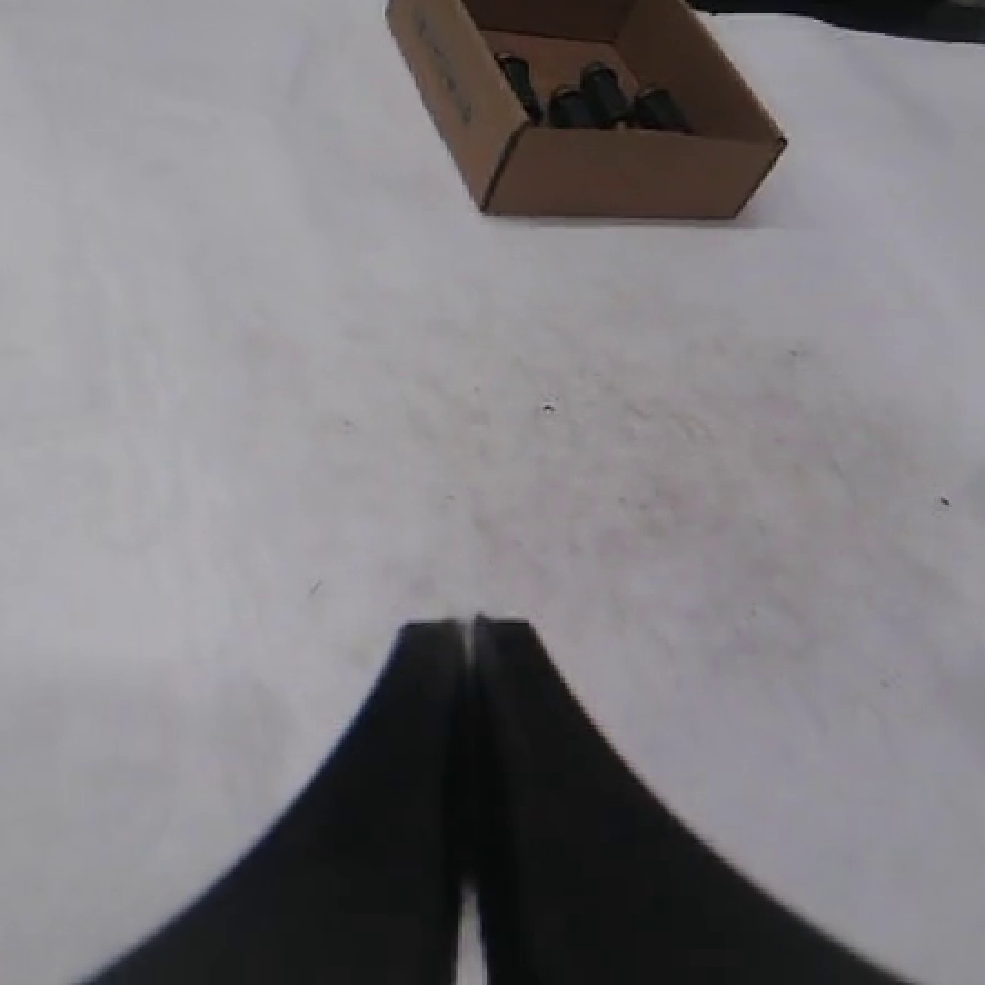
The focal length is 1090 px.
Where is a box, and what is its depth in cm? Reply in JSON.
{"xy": [599, 12], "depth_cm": 61.3}
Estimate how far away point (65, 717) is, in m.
0.293
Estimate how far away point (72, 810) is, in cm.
27.9
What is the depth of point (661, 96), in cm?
58.0
